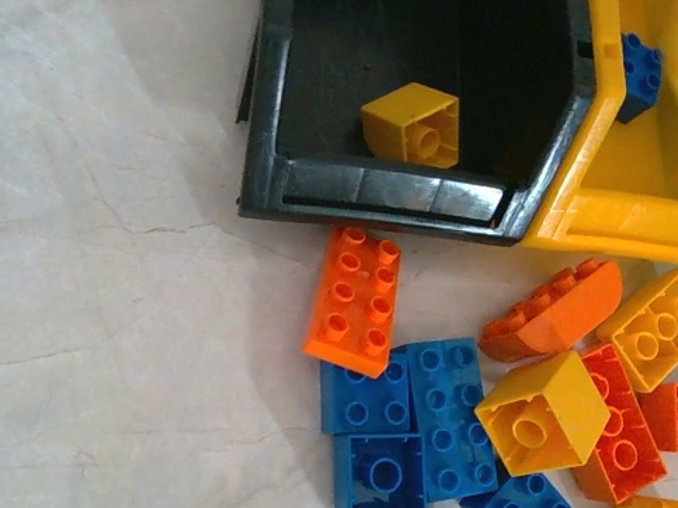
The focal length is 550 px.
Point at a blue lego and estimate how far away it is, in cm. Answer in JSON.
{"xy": [639, 70], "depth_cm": 27.9}
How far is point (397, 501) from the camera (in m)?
0.21
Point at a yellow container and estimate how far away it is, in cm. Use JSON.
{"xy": [661, 204], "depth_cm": 23.6}
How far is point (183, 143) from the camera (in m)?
0.23
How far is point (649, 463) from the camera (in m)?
0.24
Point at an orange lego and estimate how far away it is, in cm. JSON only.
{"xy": [354, 301], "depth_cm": 21.7}
